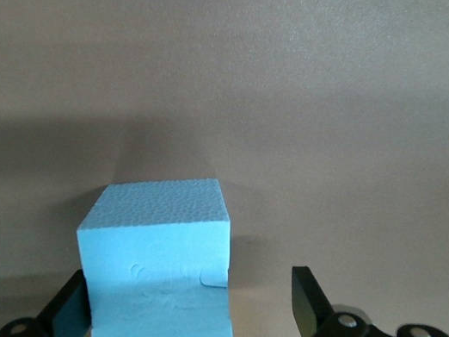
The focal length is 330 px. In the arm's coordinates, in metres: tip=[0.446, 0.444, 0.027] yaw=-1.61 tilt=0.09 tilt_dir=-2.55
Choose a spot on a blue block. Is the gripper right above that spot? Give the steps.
Blue block: pixel (154, 239)
Going straight down, the gripper lands at: (194, 273)
Error right in the picture ~ -0.014 m
Error up in the picture ~ 0.033 m
Picture right, in the arm's axes = (cos(yaw), sin(yaw)) = (cos(-1.61), sin(-1.61)) = (-0.039, -0.999)
Picture up, in the arm's axes = (-sin(yaw), cos(yaw)) = (0.999, -0.039)
Move = error right * picture right + error up * picture up = -0.014 * (-0.039, -0.999) + 0.033 * (0.999, -0.039) = (0.034, 0.013) m
Goal = tip + move = (0.446, 0.444) + (0.034, 0.013) = (0.480, 0.457) m
Length of the move = sqrt(0.034**2 + 0.013**2) = 0.036 m
Lined up (within 0.02 m)? 0.036 >= 0.02, so no
